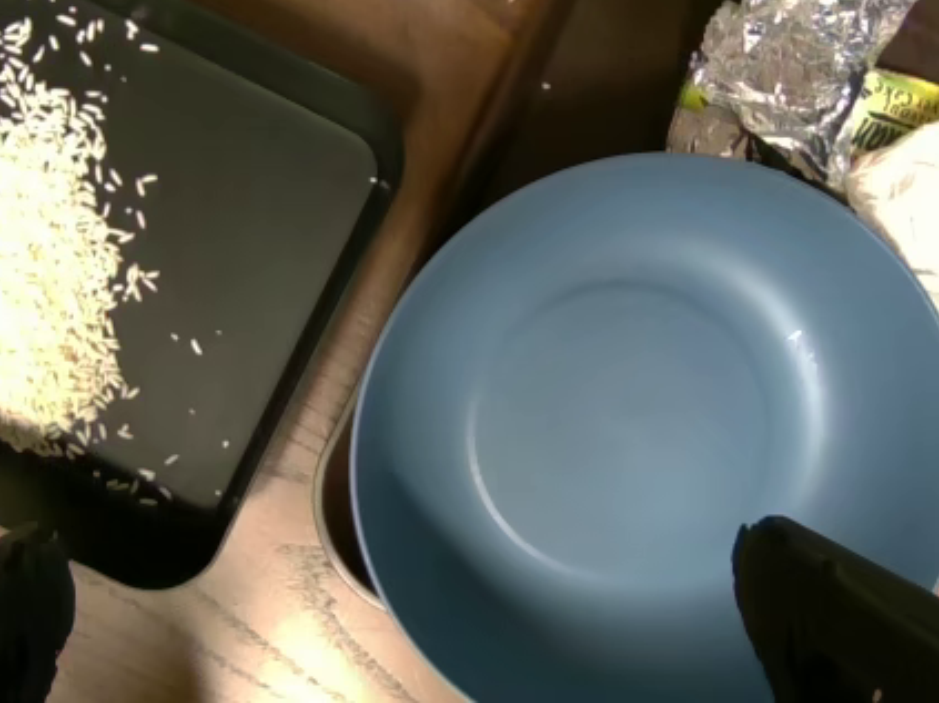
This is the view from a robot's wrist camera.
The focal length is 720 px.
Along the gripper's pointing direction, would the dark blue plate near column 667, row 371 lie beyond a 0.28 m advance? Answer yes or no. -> no
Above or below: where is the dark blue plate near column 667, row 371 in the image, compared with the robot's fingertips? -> In the image, the dark blue plate near column 667, row 371 is above the robot's fingertips.
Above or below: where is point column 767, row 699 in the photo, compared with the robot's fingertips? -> Point column 767, row 699 appears below the robot's fingertips in the photo.
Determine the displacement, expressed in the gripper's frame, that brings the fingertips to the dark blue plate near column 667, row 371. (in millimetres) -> The gripper should go 103 mm right, 72 mm down and 167 mm forward.
